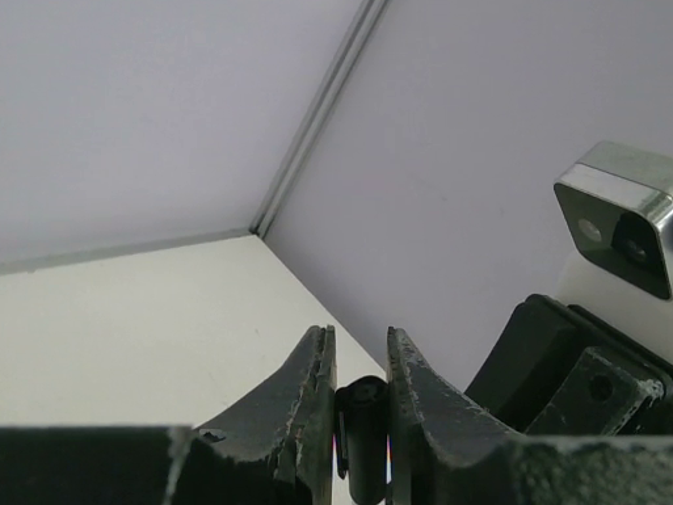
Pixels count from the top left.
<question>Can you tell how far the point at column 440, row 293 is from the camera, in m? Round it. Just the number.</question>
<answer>0.83</answer>
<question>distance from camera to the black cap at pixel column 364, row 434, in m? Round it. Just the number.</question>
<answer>0.13</answer>
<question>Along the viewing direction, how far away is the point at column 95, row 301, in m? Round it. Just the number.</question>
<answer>0.69</answer>
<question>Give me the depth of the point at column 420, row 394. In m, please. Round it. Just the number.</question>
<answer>0.09</answer>
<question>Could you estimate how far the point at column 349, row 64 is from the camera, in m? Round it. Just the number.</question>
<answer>0.87</answer>
